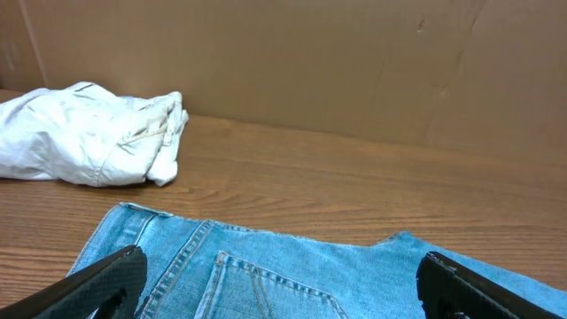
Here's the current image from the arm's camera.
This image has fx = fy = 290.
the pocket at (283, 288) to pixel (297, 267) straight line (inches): 1.2
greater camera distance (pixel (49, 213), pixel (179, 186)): pixel (179, 186)
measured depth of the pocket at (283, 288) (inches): 10.5
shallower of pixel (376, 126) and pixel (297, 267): pixel (297, 267)
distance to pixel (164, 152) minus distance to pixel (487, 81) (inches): -6.9
